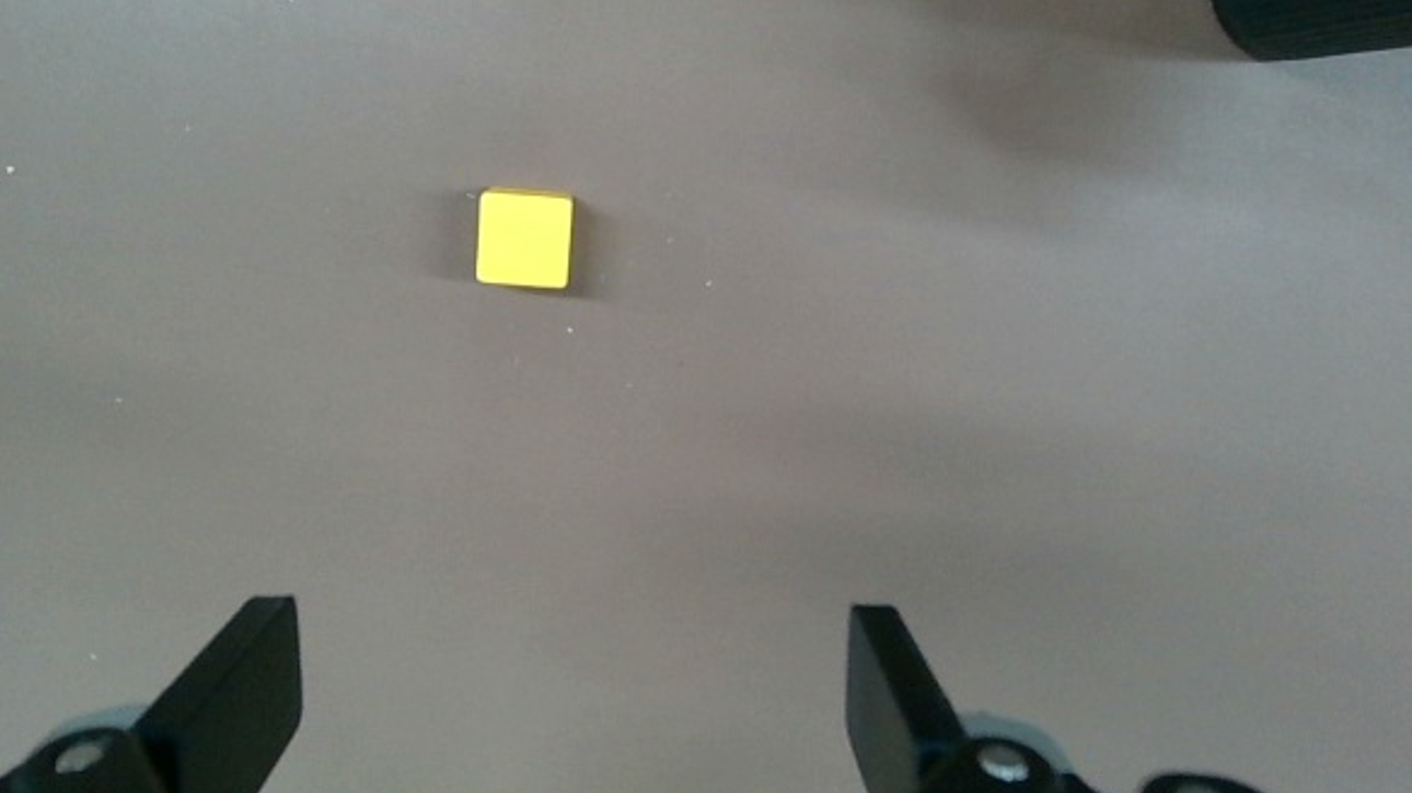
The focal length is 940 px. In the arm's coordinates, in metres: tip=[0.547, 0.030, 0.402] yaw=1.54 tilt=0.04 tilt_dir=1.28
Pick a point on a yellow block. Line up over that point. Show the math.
Yellow block: pixel (523, 223)
Where the gripper would land: (596, 301)
Gap right in the picture ≈ -0.038 m
Gap up in the picture ≈ 0.051 m
Picture right, in the arm's axes = (cos(yaw), sin(yaw)) = (cos(1.54), sin(1.54)) = (0.031, 1.000)
Picture up, in the arm's axes = (-sin(yaw), cos(yaw)) = (-1.000, 0.031)
Move = gap right · picture right + gap up · picture up = -0.038 · (0.031, 1.000) + 0.051 · (-1.000, 0.031) = (-0.052, -0.036) m
New position = tip + move = (0.547, 0.030) + (-0.052, -0.036) = (0.495, -0.006) m
Length of the move = √((-0.052)² + (-0.036)²) = 0.063 m
Lined up before the move (within 0.02 m)? 0.063 ≥ 0.02, so no
